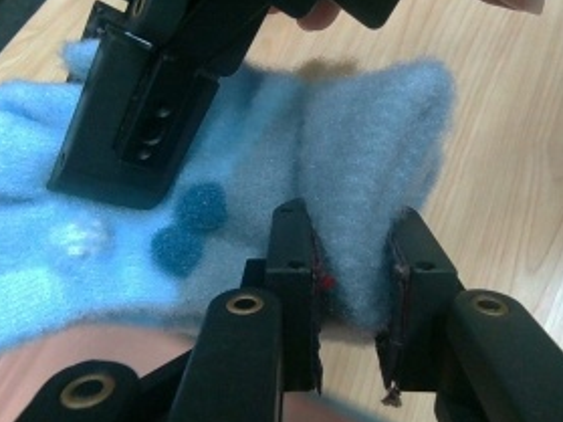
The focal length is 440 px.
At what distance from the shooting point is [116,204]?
0.096 meters

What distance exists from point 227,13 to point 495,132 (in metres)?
0.235

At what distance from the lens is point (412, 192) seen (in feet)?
0.314

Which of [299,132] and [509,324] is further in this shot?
[299,132]

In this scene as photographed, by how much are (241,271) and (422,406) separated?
16.0 cm

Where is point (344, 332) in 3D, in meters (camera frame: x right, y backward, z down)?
(0.013, -0.092, 0.026)

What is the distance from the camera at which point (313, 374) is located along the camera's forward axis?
77 millimetres

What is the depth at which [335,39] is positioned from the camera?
0.331 meters

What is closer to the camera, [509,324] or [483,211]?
[509,324]

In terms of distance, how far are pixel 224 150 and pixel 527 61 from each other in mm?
259

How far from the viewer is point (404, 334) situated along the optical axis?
0.076m

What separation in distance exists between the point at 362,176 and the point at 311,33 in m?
0.282

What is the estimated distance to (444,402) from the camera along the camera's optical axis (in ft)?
0.235

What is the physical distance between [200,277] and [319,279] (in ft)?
0.088

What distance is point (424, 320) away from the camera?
75 millimetres

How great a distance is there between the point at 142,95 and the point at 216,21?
22mm

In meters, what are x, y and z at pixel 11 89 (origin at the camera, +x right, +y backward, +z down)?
(-0.061, -0.102, -0.027)

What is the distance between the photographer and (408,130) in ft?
0.300

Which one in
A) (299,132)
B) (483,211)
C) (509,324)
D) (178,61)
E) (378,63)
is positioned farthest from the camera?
(378,63)

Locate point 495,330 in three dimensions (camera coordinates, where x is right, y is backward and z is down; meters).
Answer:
(0.031, -0.062, 0.017)

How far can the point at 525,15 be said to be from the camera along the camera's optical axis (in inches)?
11.83

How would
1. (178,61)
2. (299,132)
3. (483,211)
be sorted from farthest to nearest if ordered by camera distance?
(483,211) → (299,132) → (178,61)
